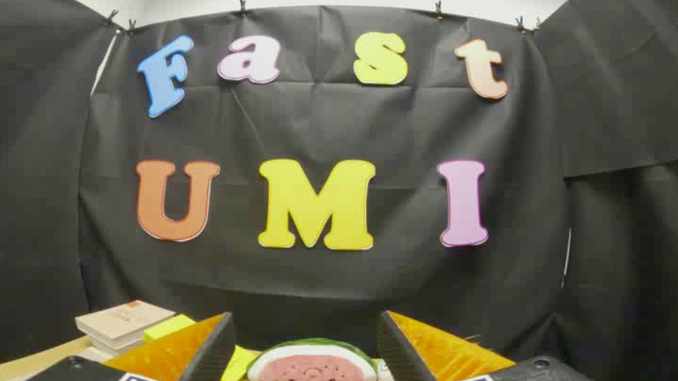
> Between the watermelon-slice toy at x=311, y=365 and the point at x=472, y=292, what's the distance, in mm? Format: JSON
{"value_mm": 590}
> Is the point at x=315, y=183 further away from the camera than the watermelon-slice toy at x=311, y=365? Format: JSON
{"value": true}
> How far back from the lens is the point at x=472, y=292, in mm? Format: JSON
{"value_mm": 874}
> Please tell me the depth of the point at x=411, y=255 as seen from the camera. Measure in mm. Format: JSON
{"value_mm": 895}
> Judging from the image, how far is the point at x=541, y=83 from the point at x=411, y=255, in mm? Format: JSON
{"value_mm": 909}
